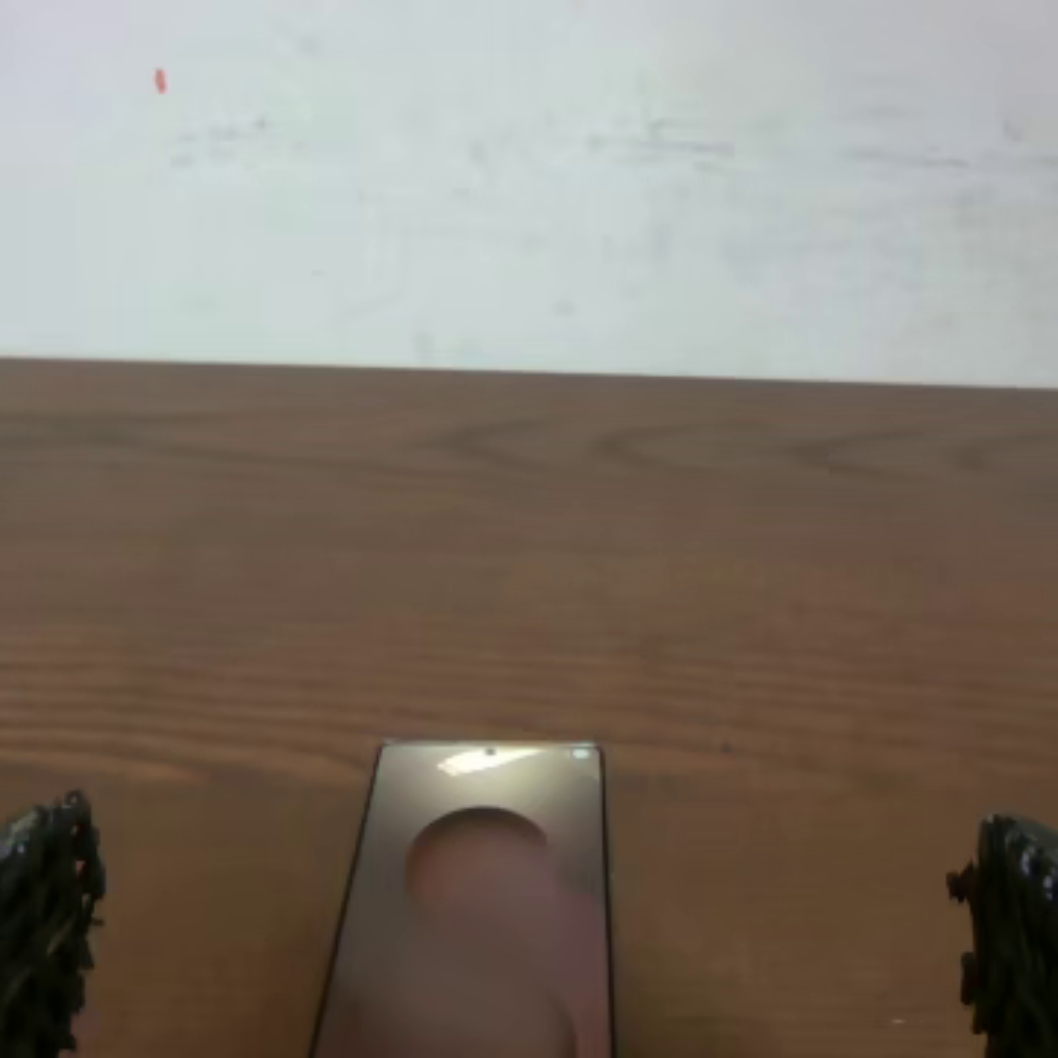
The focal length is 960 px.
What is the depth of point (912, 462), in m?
0.535
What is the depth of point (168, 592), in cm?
40.4
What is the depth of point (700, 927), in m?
0.280
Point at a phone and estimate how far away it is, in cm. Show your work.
Pixel: (471, 953)
Endpoints: (345, 899), (606, 899)
Span in the image = 606 − 345 = 261 px
True span ≈ 7.8 cm
Depth = focal length × true span ÷ span in the image = 960 × 7.8 ÷ 261 = 28.7 cm
